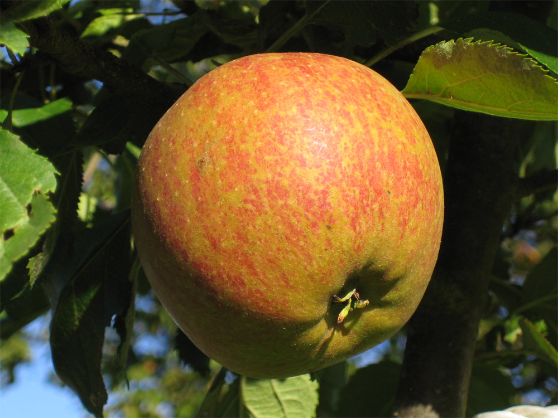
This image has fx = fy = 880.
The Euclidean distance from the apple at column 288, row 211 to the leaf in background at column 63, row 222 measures 9.7 cm.
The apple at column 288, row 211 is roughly 7.5 cm across.
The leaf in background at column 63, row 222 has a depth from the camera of 26.3 cm.
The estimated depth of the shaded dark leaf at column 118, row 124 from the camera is 25.9 cm.
